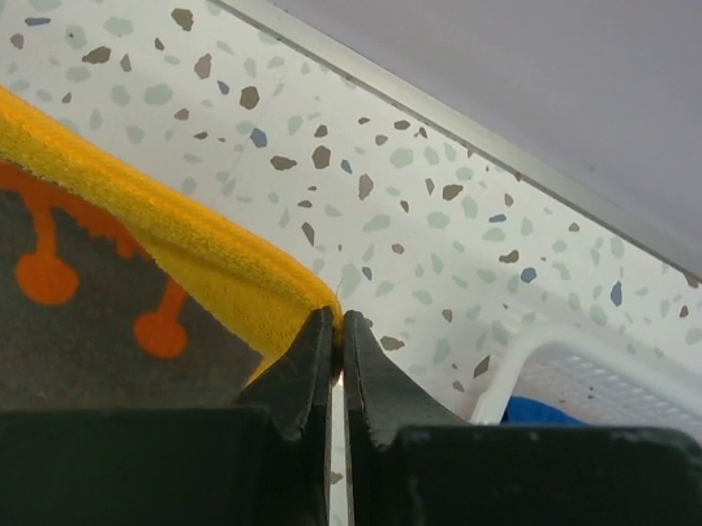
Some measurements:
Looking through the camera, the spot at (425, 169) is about 0.422 metres away.
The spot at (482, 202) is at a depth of 0.432 metres.
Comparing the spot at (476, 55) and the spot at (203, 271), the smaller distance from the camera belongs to the spot at (203, 271).
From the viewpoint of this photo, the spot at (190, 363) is 0.348 metres away.
